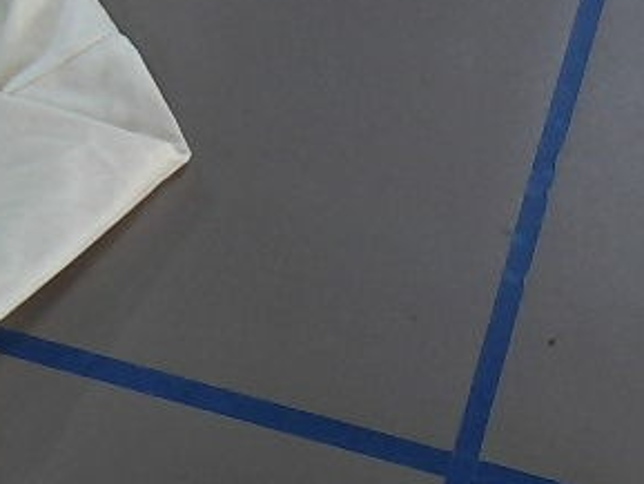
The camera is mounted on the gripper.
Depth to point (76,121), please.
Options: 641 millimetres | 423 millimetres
423 millimetres
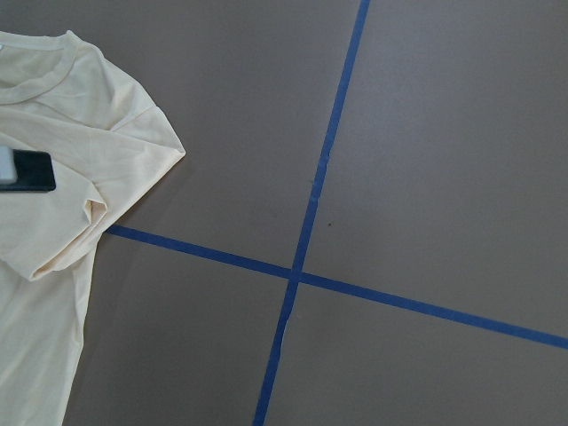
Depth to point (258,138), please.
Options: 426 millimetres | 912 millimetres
426 millimetres
